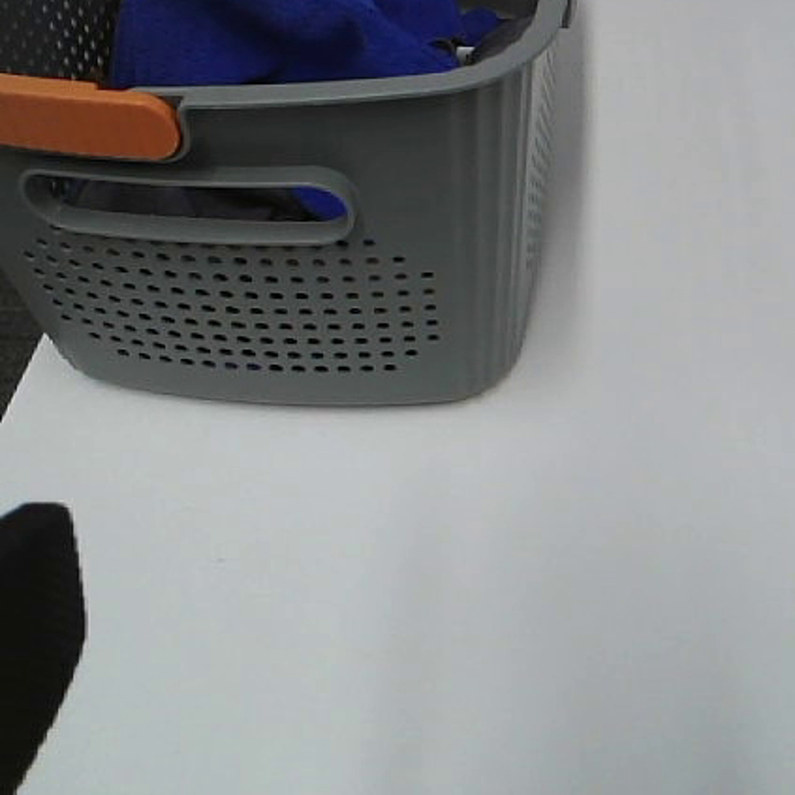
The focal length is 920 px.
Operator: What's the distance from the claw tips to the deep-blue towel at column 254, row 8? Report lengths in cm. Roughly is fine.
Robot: The fingertips are 40 cm from the deep-blue towel at column 254, row 8.
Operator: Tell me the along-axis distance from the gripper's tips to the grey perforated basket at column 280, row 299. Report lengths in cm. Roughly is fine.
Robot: That'd be 25 cm.
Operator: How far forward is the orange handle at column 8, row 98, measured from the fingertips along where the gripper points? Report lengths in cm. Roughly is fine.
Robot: I'd say 20 cm.
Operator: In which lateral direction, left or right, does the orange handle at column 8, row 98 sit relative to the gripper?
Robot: Left, as far as I can tell.
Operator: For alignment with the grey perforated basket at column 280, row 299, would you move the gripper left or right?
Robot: Left, I think.
